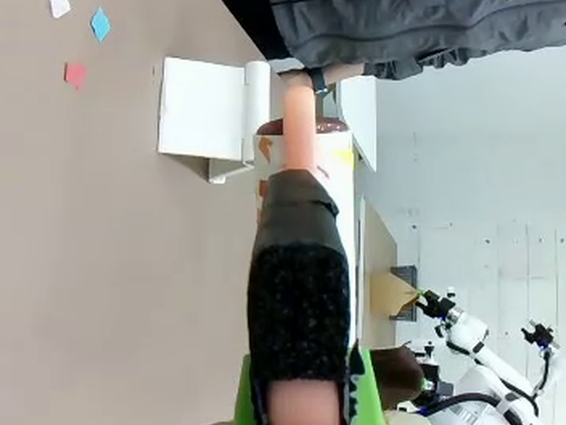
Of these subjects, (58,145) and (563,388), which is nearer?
(58,145)

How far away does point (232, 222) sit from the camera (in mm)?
735

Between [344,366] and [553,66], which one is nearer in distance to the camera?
[344,366]

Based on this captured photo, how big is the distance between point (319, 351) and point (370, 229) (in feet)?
7.868

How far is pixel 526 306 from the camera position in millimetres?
3854

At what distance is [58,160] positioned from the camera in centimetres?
41.6

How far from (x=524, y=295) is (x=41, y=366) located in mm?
4005

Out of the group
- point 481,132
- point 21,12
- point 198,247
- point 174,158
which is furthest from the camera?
point 481,132

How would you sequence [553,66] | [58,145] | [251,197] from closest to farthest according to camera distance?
[58,145] → [251,197] → [553,66]

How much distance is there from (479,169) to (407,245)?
2.599ft

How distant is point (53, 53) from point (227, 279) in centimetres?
38.3

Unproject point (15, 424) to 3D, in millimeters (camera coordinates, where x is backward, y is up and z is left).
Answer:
(-355, -146, 186)

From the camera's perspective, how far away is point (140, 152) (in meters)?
0.530

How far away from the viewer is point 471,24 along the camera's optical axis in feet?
2.800

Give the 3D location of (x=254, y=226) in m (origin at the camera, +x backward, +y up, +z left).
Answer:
(-0.810, -0.019, 0.039)

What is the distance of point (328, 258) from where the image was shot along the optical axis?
0.348 ft

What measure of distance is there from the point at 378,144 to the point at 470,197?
2.717 feet

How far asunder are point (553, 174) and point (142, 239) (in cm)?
407.6

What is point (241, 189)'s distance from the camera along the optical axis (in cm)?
77.1

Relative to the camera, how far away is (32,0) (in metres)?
0.383

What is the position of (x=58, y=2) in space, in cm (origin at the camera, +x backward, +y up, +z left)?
(-41.0, 16.5, 17.3)

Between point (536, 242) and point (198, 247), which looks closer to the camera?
point (198, 247)

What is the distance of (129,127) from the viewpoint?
51.2cm
